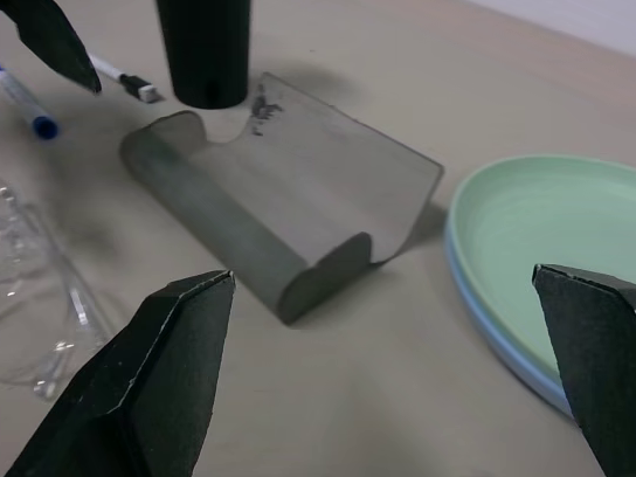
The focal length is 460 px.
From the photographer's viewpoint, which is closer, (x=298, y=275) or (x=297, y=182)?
(x=298, y=275)

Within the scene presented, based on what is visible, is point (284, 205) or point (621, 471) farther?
point (284, 205)

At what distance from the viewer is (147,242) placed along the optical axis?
0.232 m

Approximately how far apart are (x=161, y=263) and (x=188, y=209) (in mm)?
29

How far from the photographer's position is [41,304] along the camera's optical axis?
0.652 ft

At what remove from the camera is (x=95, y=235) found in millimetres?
233

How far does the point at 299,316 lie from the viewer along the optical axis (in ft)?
0.657

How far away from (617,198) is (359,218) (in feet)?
0.520

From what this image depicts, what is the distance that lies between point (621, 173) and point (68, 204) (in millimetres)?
318

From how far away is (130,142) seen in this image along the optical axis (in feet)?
0.846

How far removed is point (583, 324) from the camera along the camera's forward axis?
0.082 meters

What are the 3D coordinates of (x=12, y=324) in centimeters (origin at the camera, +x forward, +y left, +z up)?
(19.0, 12.5, -3.5)

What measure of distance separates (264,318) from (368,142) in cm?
11.5

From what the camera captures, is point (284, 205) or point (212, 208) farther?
point (284, 205)

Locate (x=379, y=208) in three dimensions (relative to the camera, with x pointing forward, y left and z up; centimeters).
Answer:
(25.5, -3.4, 1.7)

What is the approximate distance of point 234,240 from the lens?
0.660ft

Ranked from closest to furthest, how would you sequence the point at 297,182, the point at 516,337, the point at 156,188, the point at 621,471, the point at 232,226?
the point at 621,471 < the point at 516,337 < the point at 232,226 < the point at 156,188 < the point at 297,182

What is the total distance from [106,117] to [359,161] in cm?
18.9

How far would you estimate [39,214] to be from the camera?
0.242 metres

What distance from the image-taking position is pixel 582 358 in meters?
0.083

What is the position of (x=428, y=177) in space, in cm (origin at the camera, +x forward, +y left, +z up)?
(23.1, -5.6, 3.1)

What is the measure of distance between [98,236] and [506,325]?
7.65 inches

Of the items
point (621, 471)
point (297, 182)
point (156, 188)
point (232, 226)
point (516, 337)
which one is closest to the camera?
point (621, 471)
